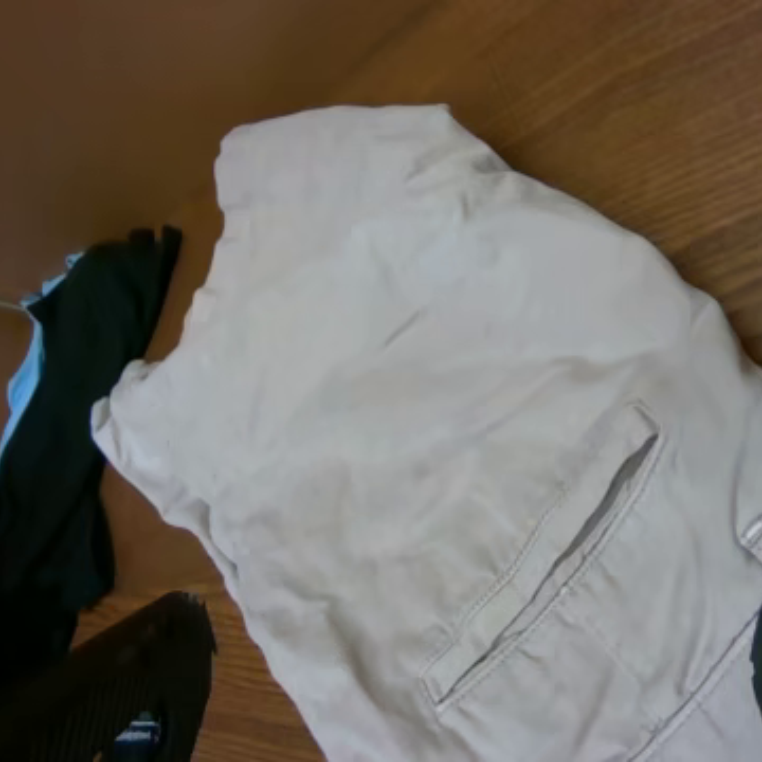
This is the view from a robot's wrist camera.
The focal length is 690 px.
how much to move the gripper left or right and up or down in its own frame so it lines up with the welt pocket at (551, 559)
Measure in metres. You'd move 0.025 m to the right and 0.091 m down.
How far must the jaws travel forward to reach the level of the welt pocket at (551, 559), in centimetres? 12.6 cm in the pointing direction.
